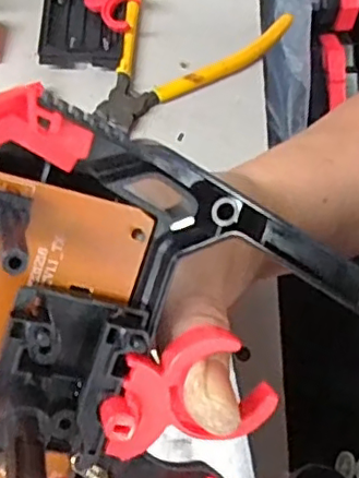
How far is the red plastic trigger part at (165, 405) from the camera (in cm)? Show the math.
Edge pixels: (103, 432), (278, 396)
Real size ≈ 4.3 cm
Size in the image = √((278 - 103)² + (432 - 396)²) = 179 px
Focal length ≈ 630 px
Distance from the camera = focal length × real size / size in the image = 630 × 4.3 / 179 = 15.1 cm
